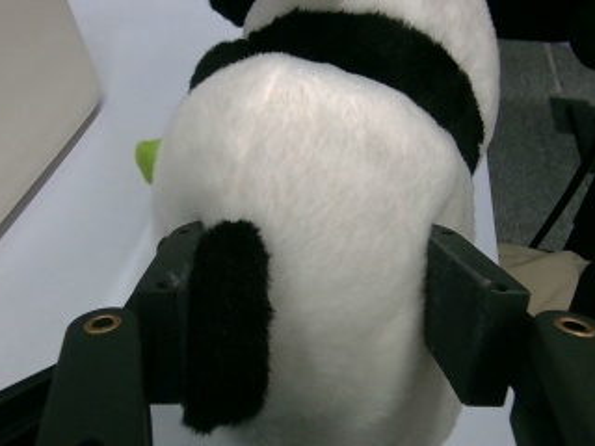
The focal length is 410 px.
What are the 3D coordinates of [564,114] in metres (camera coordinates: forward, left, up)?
(1.315, -0.841, 0.344)

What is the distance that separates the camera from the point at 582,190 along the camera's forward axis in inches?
44.54

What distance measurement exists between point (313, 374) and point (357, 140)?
0.171ft

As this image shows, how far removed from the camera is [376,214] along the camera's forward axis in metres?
0.09

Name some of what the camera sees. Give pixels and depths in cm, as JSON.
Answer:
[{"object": "panda plush", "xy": [328, 186], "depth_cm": 8.6}]

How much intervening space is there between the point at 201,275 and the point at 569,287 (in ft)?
1.18

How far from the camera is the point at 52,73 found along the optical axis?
25.4 centimetres

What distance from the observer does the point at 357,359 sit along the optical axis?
88 millimetres

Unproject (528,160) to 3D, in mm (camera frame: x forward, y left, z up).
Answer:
(1201, -668, 181)

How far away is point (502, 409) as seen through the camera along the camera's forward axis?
0.19 meters

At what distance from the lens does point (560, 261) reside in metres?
0.36

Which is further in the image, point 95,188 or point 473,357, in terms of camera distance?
point 95,188

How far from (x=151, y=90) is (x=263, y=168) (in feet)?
0.94

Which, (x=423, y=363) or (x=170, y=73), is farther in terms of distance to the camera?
(x=170, y=73)

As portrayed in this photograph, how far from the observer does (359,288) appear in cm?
8.7

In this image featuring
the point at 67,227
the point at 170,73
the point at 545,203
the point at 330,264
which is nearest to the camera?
the point at 330,264

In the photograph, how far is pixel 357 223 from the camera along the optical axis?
0.09 metres

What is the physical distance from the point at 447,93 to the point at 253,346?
0.316 ft
